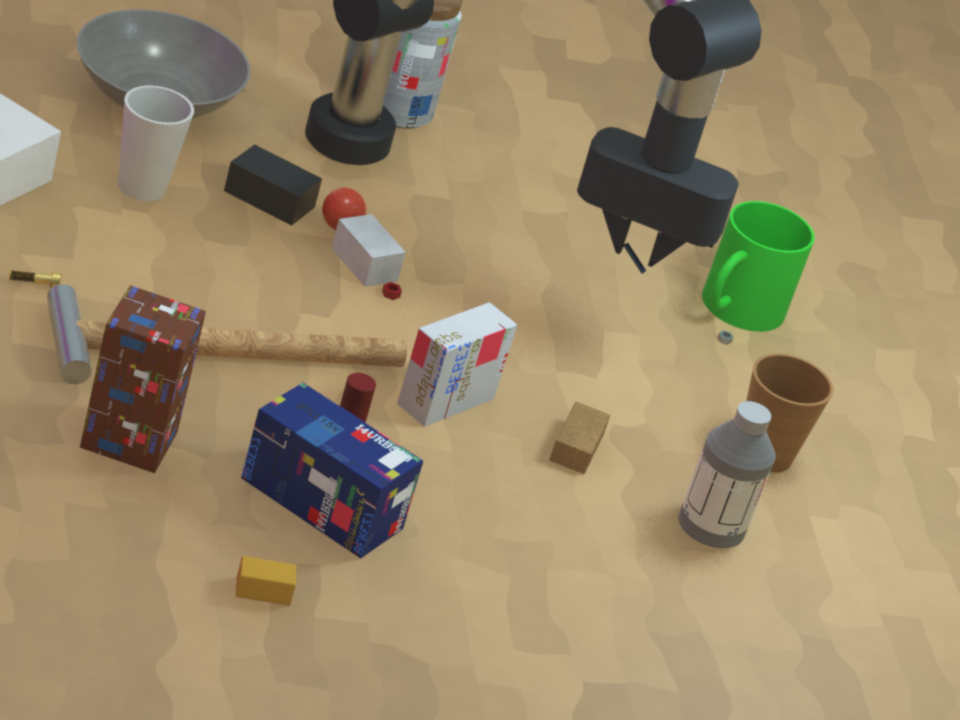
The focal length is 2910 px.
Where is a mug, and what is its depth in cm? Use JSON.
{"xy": [757, 266], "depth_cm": 280.8}
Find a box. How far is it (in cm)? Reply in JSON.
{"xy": [331, 469], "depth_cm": 240.7}
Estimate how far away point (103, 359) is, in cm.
239.8
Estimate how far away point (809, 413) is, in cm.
262.2
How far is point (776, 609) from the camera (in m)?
2.510
